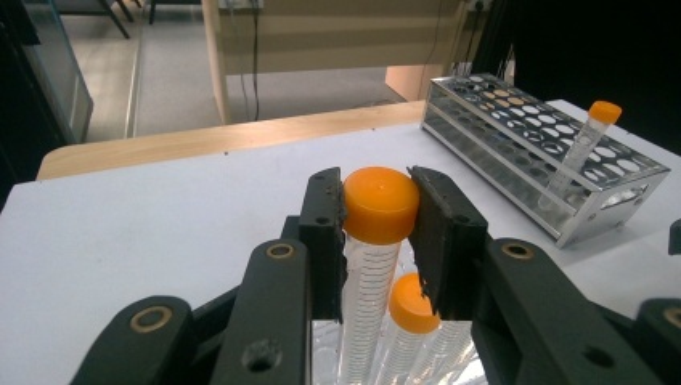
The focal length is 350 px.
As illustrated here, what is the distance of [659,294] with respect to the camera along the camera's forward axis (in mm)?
298

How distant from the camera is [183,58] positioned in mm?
2622

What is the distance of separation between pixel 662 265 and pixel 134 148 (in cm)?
58.6

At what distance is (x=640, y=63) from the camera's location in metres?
1.001

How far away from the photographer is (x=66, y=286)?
256 millimetres

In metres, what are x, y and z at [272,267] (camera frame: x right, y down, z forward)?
(-0.013, 0.014, 0.065)

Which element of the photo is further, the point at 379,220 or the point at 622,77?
the point at 622,77

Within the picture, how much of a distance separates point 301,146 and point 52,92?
125.7 centimetres

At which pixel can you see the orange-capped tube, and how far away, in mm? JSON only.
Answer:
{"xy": [378, 241], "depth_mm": 97}

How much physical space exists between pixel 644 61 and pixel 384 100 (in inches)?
54.18

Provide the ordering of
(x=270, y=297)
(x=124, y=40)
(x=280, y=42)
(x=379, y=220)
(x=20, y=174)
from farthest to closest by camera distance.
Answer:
(x=124, y=40) > (x=280, y=42) > (x=20, y=174) > (x=379, y=220) > (x=270, y=297)

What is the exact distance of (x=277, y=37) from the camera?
4.828 ft

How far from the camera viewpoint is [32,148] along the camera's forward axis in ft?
3.779

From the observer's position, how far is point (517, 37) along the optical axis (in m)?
1.429

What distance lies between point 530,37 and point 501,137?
1258mm

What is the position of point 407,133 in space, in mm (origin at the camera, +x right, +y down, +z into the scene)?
(93, -82, 485)

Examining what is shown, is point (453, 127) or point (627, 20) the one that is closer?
point (453, 127)

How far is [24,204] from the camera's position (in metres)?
0.319
